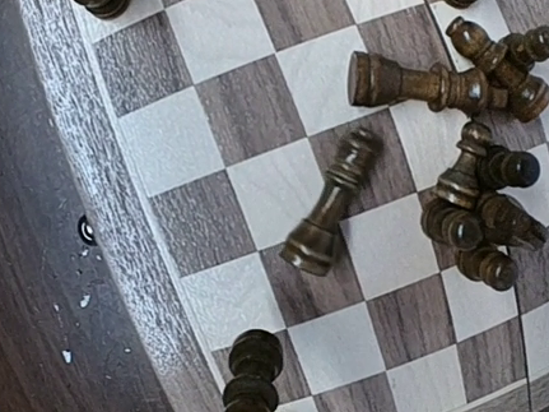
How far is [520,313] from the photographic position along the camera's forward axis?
0.150 m

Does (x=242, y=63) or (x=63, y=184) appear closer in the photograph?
(x=242, y=63)

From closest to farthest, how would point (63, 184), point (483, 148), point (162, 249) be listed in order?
point (483, 148) < point (162, 249) < point (63, 184)

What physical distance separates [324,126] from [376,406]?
108mm

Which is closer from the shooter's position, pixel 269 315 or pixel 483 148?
pixel 483 148

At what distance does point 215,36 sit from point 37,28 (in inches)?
2.82

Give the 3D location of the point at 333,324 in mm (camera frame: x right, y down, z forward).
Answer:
(21, 42, 151)

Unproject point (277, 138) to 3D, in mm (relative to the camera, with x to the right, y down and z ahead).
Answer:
(1, -23, 144)

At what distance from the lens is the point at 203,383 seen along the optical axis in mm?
155

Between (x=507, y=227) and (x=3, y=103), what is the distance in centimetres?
20.5

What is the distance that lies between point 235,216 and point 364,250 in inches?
1.83

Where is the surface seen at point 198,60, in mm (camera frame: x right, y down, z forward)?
(-26, -50, 141)

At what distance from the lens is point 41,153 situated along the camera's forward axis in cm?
17.0

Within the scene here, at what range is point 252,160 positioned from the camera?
14.5cm

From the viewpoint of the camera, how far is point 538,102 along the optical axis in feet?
0.407

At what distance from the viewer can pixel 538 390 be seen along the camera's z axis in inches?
6.08

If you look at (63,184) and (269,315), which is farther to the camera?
(63,184)

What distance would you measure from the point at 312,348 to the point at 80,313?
105 millimetres

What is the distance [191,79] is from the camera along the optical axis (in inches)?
5.58

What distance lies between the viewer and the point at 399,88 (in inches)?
5.03

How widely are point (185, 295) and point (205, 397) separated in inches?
1.70

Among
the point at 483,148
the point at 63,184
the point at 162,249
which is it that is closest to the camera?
the point at 483,148

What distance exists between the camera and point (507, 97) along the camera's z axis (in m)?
0.131
